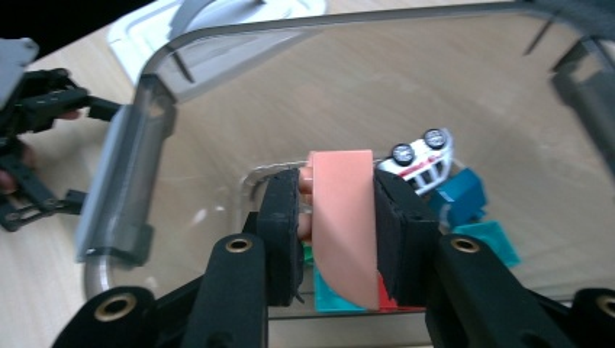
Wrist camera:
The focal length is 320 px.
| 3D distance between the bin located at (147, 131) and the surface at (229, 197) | 0.12 metres |
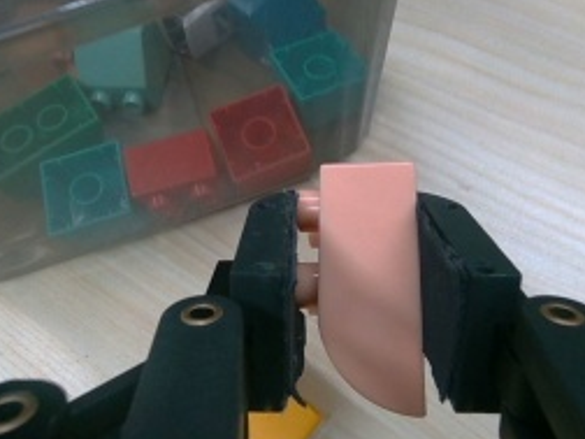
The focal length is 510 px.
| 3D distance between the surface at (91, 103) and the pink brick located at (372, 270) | 0.08 metres |
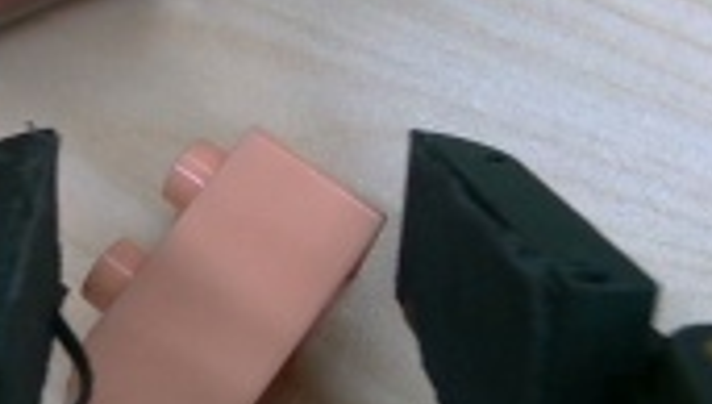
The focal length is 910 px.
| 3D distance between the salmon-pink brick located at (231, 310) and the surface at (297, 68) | 0.05 metres |
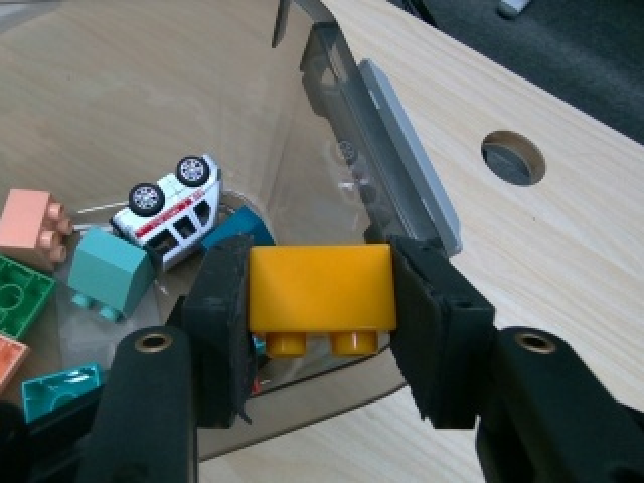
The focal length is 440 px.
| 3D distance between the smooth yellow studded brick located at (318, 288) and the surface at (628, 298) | 0.29 metres |
